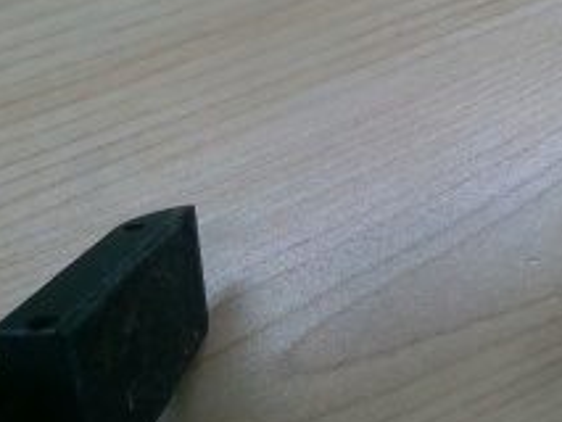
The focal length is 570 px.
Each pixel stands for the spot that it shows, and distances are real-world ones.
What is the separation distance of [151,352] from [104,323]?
0.01 m

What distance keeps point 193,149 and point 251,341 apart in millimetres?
44

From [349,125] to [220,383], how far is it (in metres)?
0.06

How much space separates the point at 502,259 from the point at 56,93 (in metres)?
0.10

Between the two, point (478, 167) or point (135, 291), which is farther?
point (478, 167)

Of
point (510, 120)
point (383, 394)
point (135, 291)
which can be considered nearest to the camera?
point (135, 291)

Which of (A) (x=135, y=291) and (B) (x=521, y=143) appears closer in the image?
(A) (x=135, y=291)

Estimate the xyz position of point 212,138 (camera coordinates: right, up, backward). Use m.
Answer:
(-0.014, 0.016, -0.127)

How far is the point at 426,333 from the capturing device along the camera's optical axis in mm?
101

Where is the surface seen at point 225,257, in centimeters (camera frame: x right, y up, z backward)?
(-1.0, -0.9, -11.5)

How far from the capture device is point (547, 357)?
3.76 inches

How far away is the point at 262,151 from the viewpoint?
0.12 meters

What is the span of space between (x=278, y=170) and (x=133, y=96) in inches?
1.54

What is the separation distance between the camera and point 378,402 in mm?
97

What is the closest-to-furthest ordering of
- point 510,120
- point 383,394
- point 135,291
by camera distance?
1. point 135,291
2. point 383,394
3. point 510,120

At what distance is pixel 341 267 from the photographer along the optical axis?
4.31 inches

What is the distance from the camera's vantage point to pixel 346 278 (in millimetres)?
109

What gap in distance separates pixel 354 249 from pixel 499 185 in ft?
0.11

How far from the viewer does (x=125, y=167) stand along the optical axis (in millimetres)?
127

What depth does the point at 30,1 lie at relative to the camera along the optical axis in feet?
0.51

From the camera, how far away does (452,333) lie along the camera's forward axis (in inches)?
3.95

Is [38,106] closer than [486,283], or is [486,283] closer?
[486,283]

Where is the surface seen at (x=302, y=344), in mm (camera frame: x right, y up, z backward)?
(4, -24, -104)
